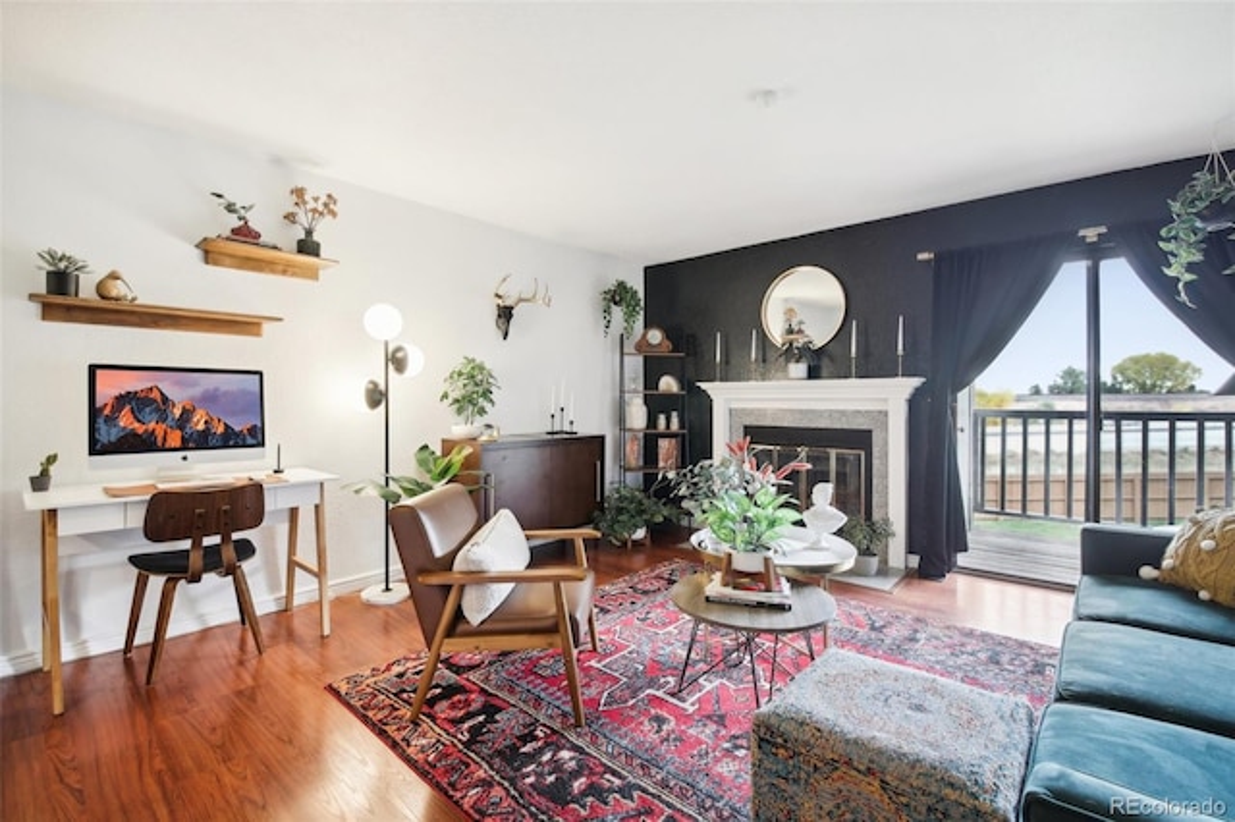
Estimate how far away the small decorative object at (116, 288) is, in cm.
267.8
